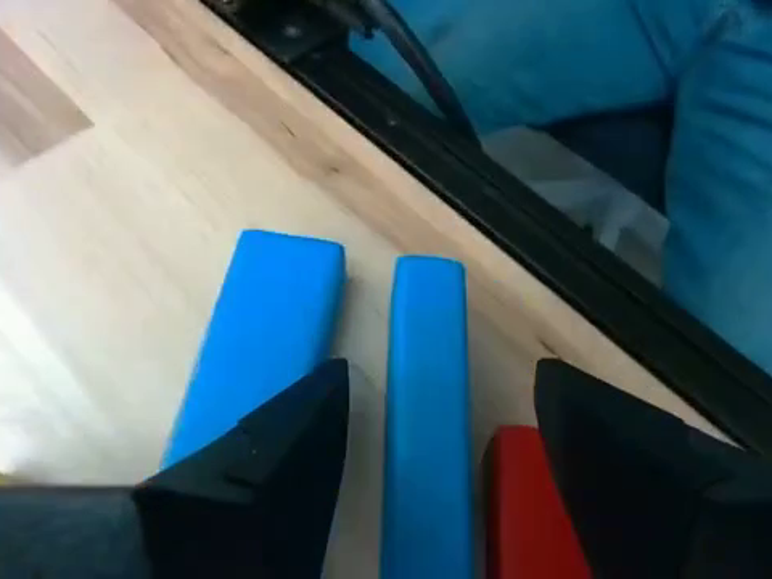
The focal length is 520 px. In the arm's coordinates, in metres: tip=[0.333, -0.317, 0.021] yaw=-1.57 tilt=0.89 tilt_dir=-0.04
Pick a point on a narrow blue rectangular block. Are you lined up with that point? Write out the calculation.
Narrow blue rectangular block: pixel (427, 409)
Spot straight below the gripper: (443, 385)
Offset right in the picture ~ -0.004 m
Offset up in the picture ~ -0.007 m
Picture right, in the arm's axes = (cos(yaw), sin(yaw)) = (cos(-1.57), sin(-1.57)) = (0.001, -1.000)
Picture up, in the arm's axes = (-sin(yaw), cos(yaw)) = (1.000, 0.001)
Move = offset right * picture right + offset up * picture up = -0.004 * (0.001, -1.000) + (-0.007) * (1.000, 0.001) = (-0.007, 0.004) m
New position = tip + move = (0.333, -0.317) + (-0.007, 0.004) = (0.326, -0.313) m
Length of the move = sqrt((-0.007)**2 + 0.004**2) = 0.008 m
Lined up (within 0.02 m)? 0.008 < 0.02, so yes
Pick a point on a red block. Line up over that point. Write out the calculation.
Red block: pixel (528, 507)
Spot straight below the gripper: (443, 385)
Offset right in the picture ~ 0.014 m
Offset up in the picture ~ -0.025 m
Picture right, in the arm's axes = (cos(yaw), sin(yaw)) = (cos(-1.57), sin(-1.57)) = (0.001, -1.000)
Picture up, in the arm's axes = (-sin(yaw), cos(yaw)) = (1.000, 0.001)
Move = offset right * picture right + offset up * picture up = 0.014 * (0.001, -1.000) + (-0.025) * (1.000, 0.001) = (-0.025, -0.014) m
New position = tip + move = (0.333, -0.317) + (-0.025, -0.014) = (0.308, -0.331) m
Length of the move = sqrt((-0.025)**2 + (-0.014)**2) = 0.029 m
Lined up already (within 0.02 m)? 0.029 >= 0.02, so no
